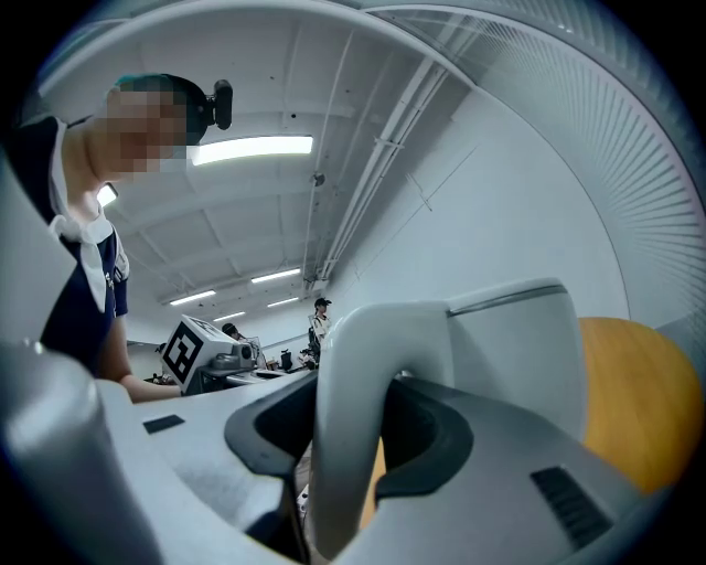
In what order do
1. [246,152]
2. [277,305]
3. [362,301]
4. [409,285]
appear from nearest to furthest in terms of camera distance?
[246,152] → [409,285] → [362,301] → [277,305]

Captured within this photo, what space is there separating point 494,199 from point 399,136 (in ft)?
3.98

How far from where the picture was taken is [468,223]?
1.48 meters

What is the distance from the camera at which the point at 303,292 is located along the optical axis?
18.701 feet

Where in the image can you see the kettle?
(519, 354)

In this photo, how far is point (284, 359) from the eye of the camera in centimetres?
510.9

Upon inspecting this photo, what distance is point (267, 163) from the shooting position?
2098 mm

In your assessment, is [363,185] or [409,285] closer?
[363,185]

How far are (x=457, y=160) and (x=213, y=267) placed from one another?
16.906ft

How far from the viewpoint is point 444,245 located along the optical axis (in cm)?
182.8

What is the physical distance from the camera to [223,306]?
15.860 ft

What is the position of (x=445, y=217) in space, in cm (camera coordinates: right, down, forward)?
(108.5, -79.0, 172.4)

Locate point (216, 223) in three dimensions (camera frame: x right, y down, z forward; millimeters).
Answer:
(-2605, -1190, 2564)

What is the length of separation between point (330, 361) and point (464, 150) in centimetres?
217.3

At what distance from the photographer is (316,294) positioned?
596.0 cm

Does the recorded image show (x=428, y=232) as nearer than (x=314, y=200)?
Yes

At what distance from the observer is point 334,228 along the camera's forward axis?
12.427ft

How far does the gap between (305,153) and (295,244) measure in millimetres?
2808
